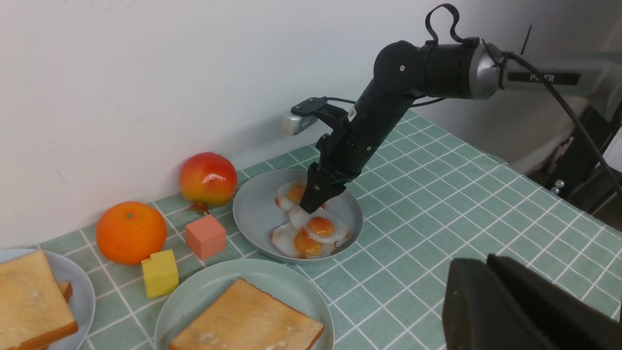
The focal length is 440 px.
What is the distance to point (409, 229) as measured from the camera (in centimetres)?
66.4

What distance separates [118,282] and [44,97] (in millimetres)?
213

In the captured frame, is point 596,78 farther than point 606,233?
No

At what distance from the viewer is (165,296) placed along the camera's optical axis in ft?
1.63

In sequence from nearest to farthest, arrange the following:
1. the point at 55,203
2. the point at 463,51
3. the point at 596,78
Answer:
the point at 596,78, the point at 463,51, the point at 55,203

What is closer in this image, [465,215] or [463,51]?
[463,51]

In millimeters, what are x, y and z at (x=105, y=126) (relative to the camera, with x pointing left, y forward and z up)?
(236, 500, 61)

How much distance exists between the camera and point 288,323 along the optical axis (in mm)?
470

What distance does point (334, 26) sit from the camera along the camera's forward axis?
0.66 m

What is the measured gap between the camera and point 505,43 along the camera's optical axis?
43.10 inches

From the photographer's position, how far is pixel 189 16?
0.49 metres

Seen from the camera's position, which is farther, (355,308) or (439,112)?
(439,112)

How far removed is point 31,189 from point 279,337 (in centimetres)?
31.5

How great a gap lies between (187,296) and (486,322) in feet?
1.49

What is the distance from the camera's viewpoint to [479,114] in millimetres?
1249

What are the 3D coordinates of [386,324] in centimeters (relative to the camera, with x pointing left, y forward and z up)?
(-8.6, 51.6, -17.0)

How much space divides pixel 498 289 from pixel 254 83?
0.55 meters

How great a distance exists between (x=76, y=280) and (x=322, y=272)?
0.28 m

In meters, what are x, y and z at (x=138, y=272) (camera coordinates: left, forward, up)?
(0.205, 0.517, -0.108)

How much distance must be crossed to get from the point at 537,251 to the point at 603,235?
0.14m

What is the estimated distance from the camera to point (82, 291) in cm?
47.5

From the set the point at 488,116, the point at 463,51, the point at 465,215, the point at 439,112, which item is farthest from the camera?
the point at 488,116

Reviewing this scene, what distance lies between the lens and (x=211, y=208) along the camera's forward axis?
0.62 m
